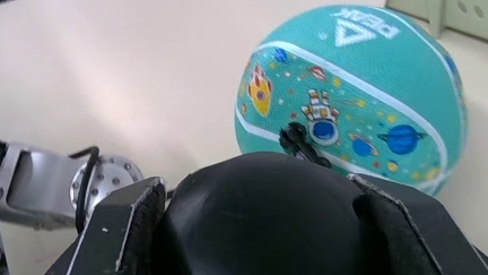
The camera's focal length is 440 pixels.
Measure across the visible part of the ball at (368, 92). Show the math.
Real size: about 15.3 cm
Opposite edges: (246, 65), (467, 115)
Apparent size = sqrt((467 - 246)^2 + (115 - 65)^2) = 227 px
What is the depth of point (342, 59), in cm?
27.8
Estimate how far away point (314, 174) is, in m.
0.089
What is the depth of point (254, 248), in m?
0.075
